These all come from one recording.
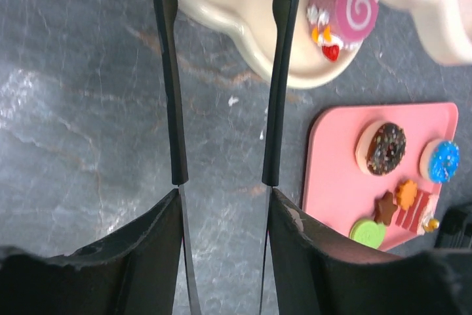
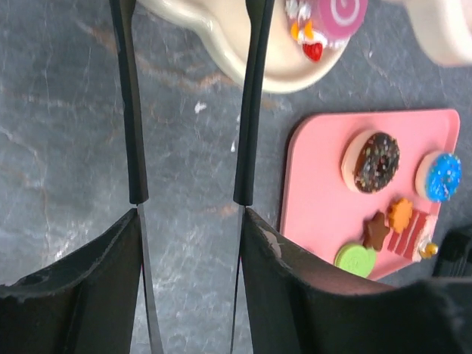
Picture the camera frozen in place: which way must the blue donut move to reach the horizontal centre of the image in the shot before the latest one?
Left
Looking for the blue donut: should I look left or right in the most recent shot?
Right
